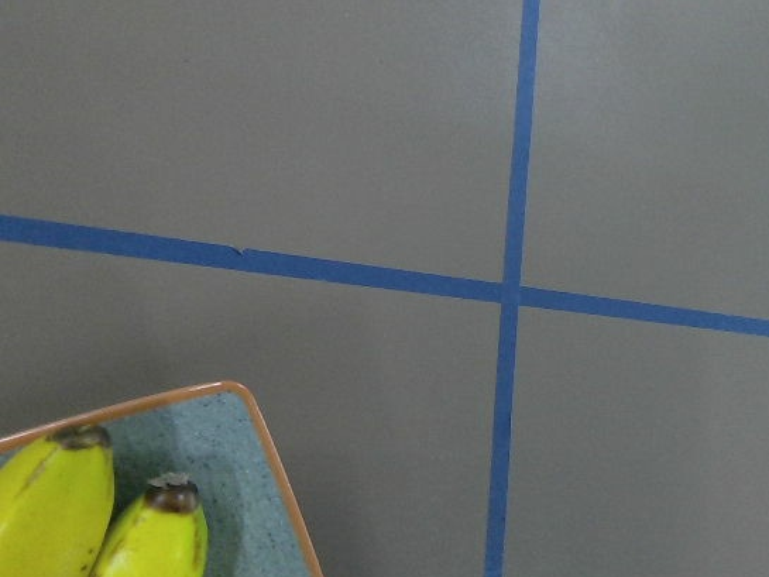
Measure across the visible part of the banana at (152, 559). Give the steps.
Physical size ~ 3.0 cm
Endpoints: (104, 546), (202, 573)
Size in the image = sqrt((202 - 104)**2 + (573 - 546)**2) = 102 px
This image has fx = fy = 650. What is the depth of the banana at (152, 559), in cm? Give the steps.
Depth = focal length * physical size / size in the image = 650 * 3.0 / 102 = 19.1 cm
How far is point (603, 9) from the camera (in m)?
0.371
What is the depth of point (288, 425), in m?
0.289
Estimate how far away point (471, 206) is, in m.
0.331
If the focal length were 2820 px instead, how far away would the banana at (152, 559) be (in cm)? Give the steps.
Depth = focal length * physical size / size in the image = 2820 * 3.0 / 102 = 82.9 cm
